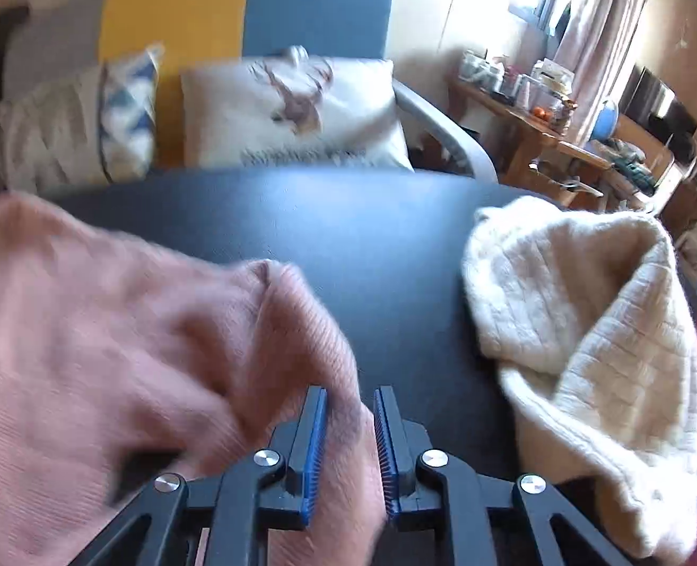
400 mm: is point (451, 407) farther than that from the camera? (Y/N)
N.
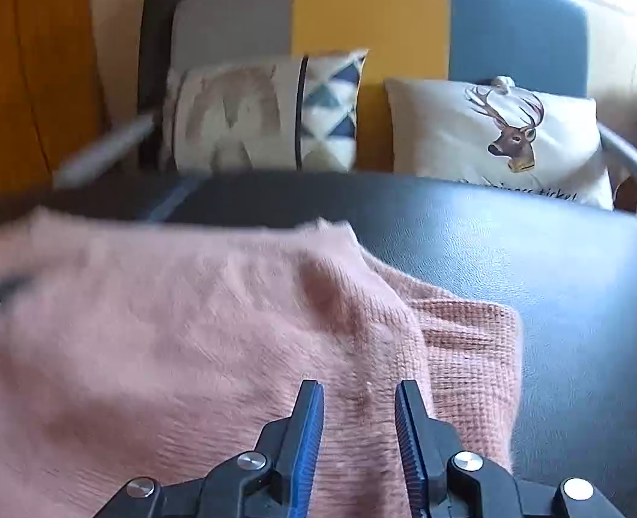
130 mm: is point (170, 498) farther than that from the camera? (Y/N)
N.
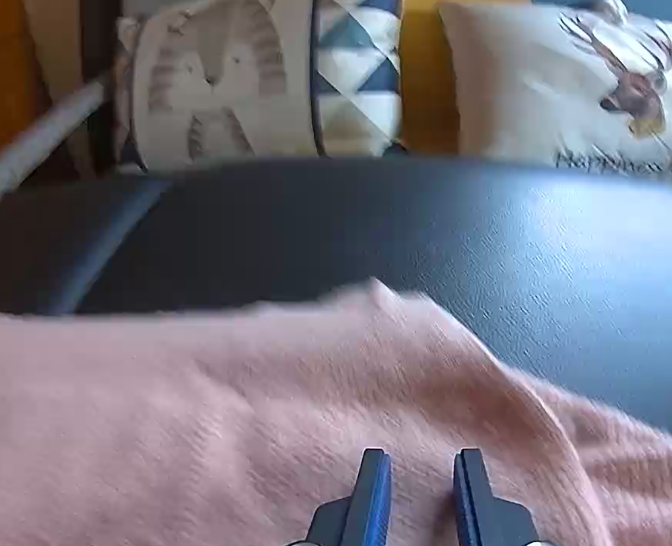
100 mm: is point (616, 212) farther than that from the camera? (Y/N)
Y.
